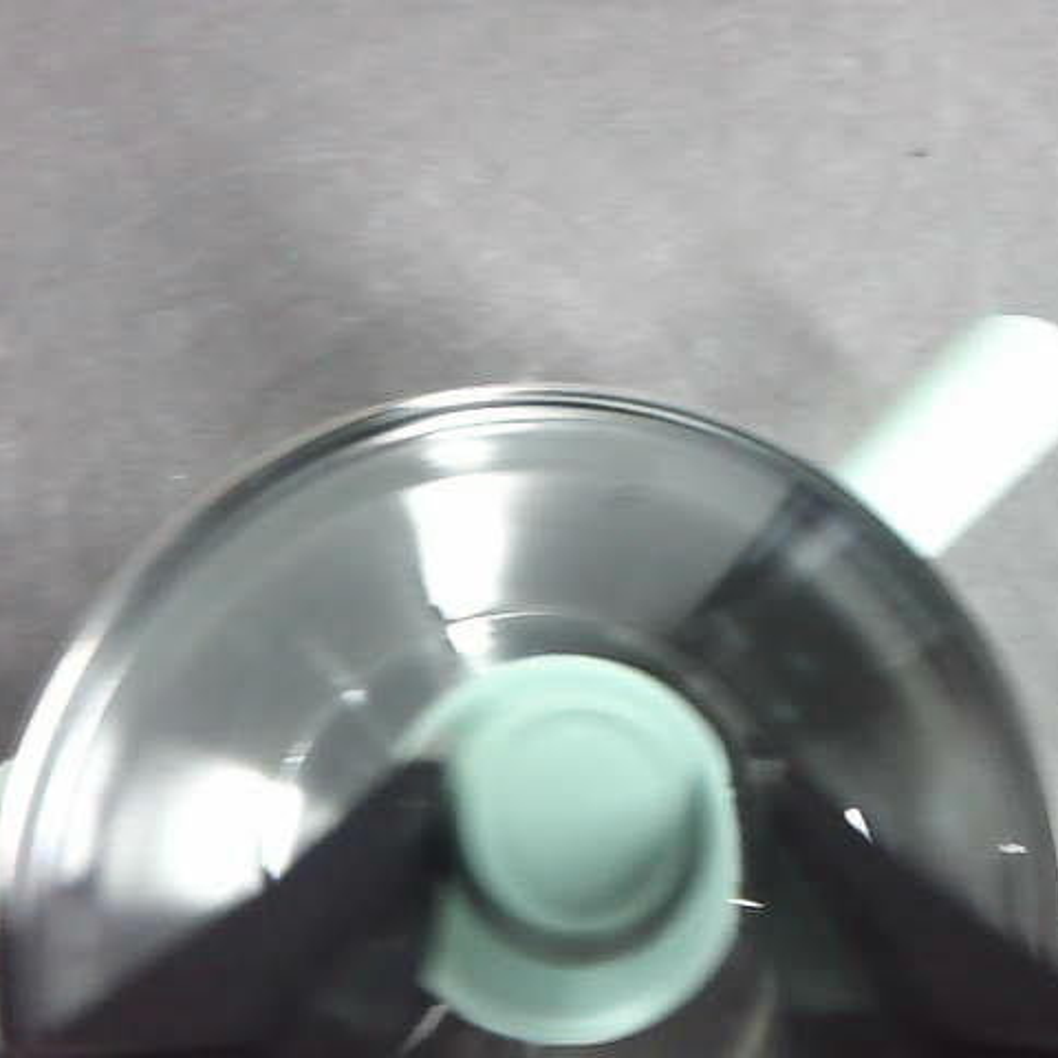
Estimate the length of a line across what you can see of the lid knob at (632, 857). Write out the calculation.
Actual size: about 3.3 cm
Edges: (455, 839), (743, 869)
Apparent size = sqrt((743 - 455)^2 + (869 - 839)^2) = 290 px
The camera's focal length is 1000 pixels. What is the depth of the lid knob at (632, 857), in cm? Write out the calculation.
Depth = focal length * actual size / apparent size = 1000 * 3.3 / 290 = 11.4 cm
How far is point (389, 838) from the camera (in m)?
0.10
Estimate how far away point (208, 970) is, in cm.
7.6
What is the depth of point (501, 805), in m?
0.11
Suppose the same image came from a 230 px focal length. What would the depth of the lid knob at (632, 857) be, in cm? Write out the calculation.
Depth = focal length * actual size / apparent size = 230 * 3.3 / 290 = 2.6 cm
